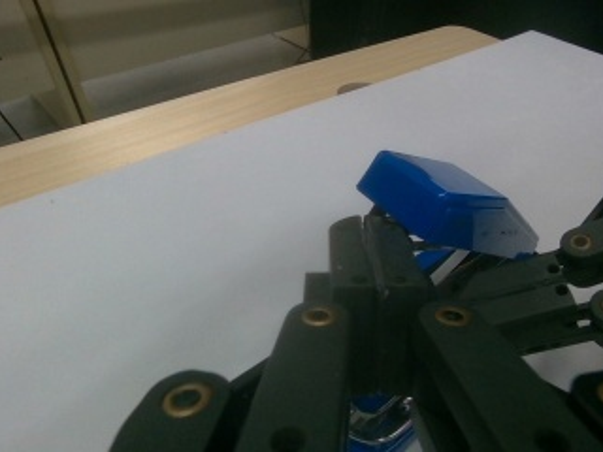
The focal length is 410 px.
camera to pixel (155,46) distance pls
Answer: around 1305 mm
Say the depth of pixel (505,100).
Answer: around 328 mm
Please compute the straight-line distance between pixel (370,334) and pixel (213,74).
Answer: around 1500 mm
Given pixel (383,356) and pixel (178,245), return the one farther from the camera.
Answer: pixel (178,245)
